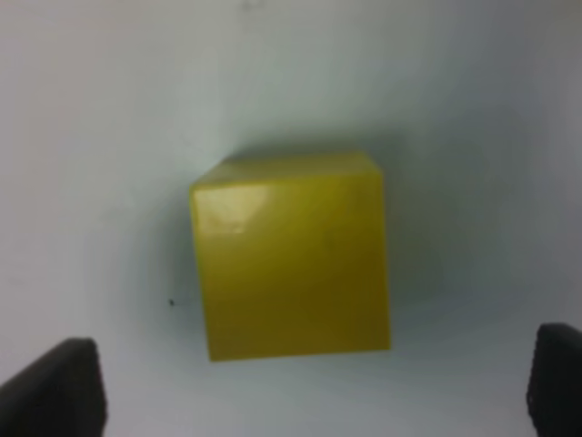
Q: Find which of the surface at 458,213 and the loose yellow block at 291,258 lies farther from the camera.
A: Probably the surface at 458,213.
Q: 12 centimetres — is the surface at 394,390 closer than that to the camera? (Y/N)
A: N
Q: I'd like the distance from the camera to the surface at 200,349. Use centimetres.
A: Close to 16.5 centimetres.
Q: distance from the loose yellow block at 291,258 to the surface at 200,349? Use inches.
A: I get 2.5 inches.
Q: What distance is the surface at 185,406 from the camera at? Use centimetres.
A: The depth is 16.9 centimetres.
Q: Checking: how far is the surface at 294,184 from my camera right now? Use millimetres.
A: Maybe 115 millimetres.
